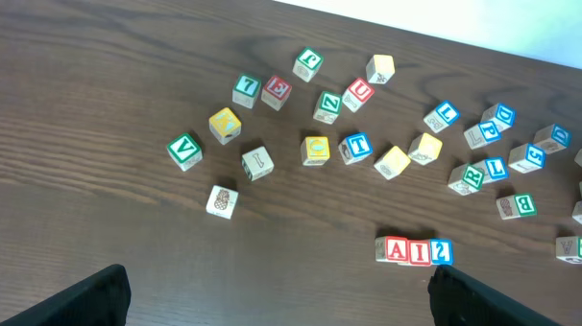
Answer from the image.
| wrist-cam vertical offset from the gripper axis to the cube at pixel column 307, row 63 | up by 17 millimetres |
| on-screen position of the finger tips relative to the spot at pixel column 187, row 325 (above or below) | above |
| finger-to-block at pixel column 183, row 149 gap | 306 millimetres |
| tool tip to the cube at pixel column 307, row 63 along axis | 389 millimetres |
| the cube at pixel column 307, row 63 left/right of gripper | right |
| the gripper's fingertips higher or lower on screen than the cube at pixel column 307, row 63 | lower |
